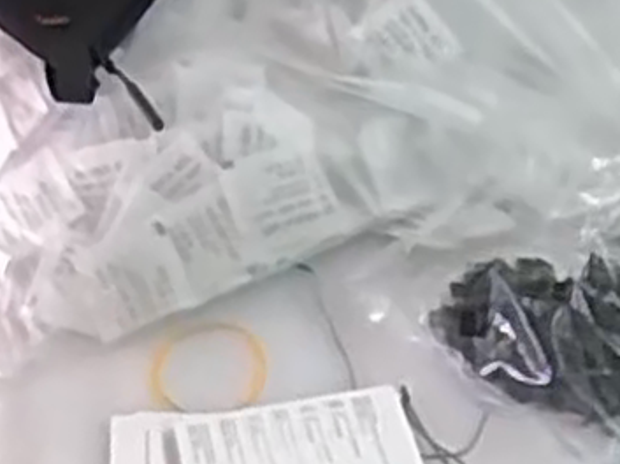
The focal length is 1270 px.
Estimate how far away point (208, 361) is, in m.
0.513
